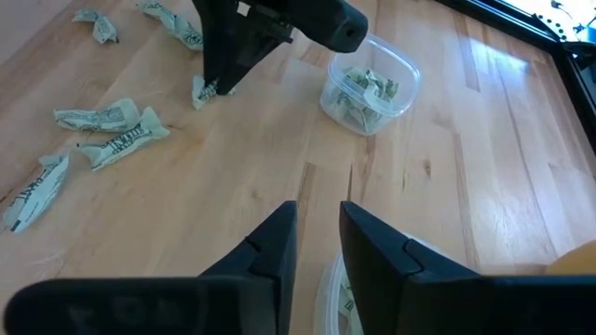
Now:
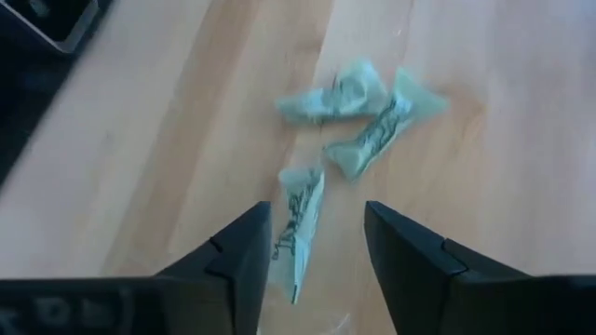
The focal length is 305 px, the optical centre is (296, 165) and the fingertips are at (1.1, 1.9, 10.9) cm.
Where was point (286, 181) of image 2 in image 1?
[43, 162]
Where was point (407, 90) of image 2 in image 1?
[149, 121]
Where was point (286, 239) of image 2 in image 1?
[23, 193]
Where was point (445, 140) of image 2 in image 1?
[169, 155]
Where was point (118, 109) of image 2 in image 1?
out of view
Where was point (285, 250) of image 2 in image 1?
[20, 200]
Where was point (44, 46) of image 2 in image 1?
out of view
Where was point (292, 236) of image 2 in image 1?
[29, 192]
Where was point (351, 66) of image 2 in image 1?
[122, 102]
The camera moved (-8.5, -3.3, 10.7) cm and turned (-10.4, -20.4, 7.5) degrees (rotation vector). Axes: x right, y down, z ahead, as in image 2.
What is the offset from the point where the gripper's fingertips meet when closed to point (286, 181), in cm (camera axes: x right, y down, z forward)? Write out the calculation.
Match in image 1: (43, 162)
Lens distortion: small
With the camera's turn undone = (43, 162) rotated by (10.4, 20.4, -7.5) degrees = (186, 132)
Disparity in x = 186 - 286 = -100 px
Pixels from centre = 186 - 296 = -110 px
Depth = (focal length * move right - pixels from centre * move ahead) / disparity = (305 * (-8.5) - (-110) * 10.7) / (-100) = (-2592.5 - (-1177)) / (-100) = -1415.5 / (-100) = 14.2 cm
Right of the camera = (x - centre x) * depth / focal length = (286 - 296) * 14.2 / 305 = -0.5 cm
Down from the camera = (y - centre y) * depth / focal length = (181 - 165) * 14.2 / 305 = 0.7 cm
Offset = (right, down, depth) - fingertips = (-0.5, 0.7, 14.2) - (1.1, 1.9, 10.9) = (-1.6, -1.2, 3.3) cm
Is that point where the fingertips would close? no
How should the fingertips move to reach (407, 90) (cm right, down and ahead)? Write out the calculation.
Match in image 1: (149, 121)
Lens distortion: small
With the camera's turn undone = (149, 121) rotated by (10.4, 20.4, -7.5) degrees = (257, 81)
Disparity in x = 257 - 407 = -150 px
Pixels from centre = 257 - 296 = -39 px
Depth = (focal length * move right - pixels from centre * move ahead) / disparity = (305 * (-8.5) - (-39) * 10.7) / (-150) = (-2592.5 - (-417.3)) / (-150) = -2175.2 / (-150) = 14.5 cm
Right of the camera = (x - centre x) * depth / focal length = (407 - 296) * 14.5 / 305 = 5.3 cm
Down from the camera = (y - centre y) * depth / focal length = (90 - 165) * 14.5 / 305 = -3.6 cm
Offset = (right, down, depth) - fingertips = (5.3, -3.6, 14.5) - (1.1, 1.9, 10.9) = (4.2, -5.5, 3.6) cm
Is that point where the fingertips would close? no
